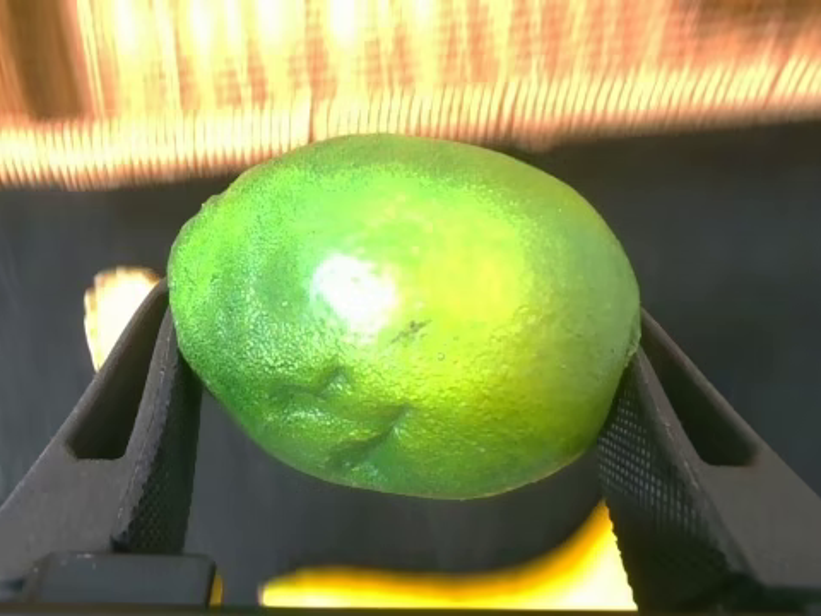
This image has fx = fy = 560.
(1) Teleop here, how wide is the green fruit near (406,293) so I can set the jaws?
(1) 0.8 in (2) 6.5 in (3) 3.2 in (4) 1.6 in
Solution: 3
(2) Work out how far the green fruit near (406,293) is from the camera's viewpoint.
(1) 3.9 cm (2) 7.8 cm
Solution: 2
